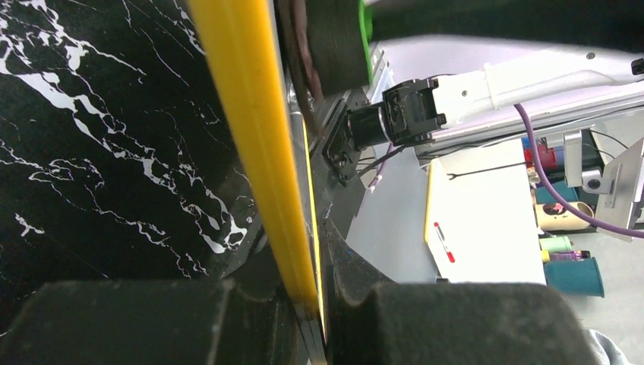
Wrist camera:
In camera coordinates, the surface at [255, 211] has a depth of 0.330 meters.
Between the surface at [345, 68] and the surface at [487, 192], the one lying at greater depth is the surface at [487, 192].
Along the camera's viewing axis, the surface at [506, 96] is 0.380 meters out.
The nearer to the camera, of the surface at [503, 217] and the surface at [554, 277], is the surface at [554, 277].
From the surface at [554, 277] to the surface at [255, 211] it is 2.524 meters.
